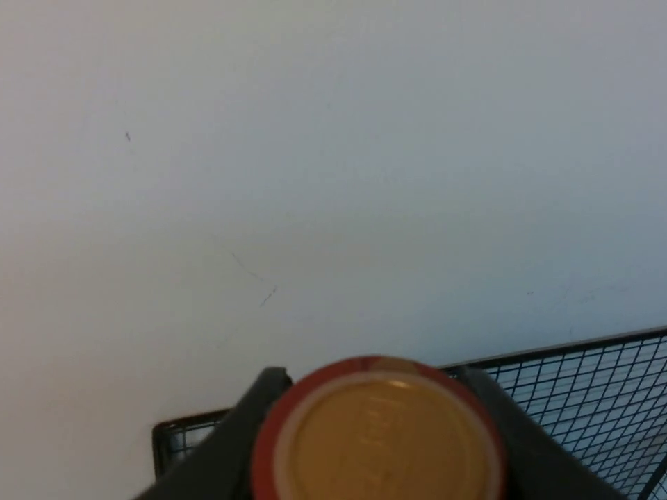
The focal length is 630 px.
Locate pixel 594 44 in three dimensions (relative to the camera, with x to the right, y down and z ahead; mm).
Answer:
(94, -74, 223)

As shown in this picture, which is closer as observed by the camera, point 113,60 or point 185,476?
point 185,476

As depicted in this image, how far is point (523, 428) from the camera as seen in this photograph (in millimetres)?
90

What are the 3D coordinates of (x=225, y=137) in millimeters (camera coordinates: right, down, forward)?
(-35, -36, 206)

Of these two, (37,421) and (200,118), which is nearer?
(200,118)

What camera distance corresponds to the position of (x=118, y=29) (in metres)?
0.176

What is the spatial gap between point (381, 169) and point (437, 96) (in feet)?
0.108

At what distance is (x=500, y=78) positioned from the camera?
0.221 meters

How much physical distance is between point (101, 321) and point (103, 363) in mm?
22

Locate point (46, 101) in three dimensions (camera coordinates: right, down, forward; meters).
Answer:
(-0.081, -0.042, 0.183)

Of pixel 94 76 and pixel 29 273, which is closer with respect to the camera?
pixel 94 76

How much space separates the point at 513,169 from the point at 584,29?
5.8 centimetres

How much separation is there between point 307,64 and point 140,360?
0.449 ft

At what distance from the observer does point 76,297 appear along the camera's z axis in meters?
0.227

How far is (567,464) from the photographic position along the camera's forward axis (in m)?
0.080

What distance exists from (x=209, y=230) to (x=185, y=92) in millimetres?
53

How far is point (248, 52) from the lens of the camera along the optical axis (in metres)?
0.190

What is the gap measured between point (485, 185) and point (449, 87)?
0.165 feet

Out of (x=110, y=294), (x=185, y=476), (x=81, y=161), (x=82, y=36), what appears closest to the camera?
(x=185, y=476)

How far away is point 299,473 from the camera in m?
0.077

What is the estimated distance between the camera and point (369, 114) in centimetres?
21.6

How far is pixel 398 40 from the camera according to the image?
7.90 inches

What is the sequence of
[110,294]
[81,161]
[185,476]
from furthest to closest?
[110,294]
[81,161]
[185,476]
